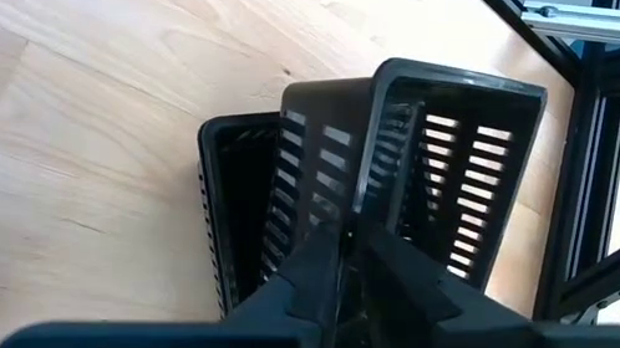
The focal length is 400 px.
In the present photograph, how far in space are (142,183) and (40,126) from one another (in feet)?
0.153

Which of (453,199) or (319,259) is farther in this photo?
(453,199)

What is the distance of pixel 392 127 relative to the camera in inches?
6.19

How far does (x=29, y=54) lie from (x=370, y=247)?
162 millimetres

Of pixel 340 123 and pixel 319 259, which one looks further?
pixel 340 123

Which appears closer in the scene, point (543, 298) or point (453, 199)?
point (453, 199)

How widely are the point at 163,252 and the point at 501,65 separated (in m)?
0.314

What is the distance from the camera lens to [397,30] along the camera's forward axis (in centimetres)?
28.2

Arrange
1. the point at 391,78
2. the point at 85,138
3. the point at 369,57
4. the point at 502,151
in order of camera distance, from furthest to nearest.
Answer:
the point at 369,57 → the point at 85,138 → the point at 502,151 → the point at 391,78

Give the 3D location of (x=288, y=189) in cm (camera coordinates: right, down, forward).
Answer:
(-0.7, 0.5, 13.9)

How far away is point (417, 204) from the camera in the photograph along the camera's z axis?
0.173m

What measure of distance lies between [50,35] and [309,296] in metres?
0.168

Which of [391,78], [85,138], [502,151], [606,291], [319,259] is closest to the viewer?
[319,259]

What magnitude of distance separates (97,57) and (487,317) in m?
0.184

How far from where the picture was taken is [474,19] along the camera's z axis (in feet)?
1.087

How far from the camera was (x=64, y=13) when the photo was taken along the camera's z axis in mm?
173

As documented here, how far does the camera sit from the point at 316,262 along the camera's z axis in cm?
8.2

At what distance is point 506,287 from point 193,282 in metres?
0.275

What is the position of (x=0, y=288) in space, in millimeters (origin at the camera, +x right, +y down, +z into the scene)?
(-123, 46, 158)

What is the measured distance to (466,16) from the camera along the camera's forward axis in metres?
0.325

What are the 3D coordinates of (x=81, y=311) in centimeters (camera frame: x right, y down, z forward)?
(-9.9, 6.0, 17.2)

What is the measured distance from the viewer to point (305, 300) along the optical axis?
66mm

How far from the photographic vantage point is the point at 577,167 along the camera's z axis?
38.9cm
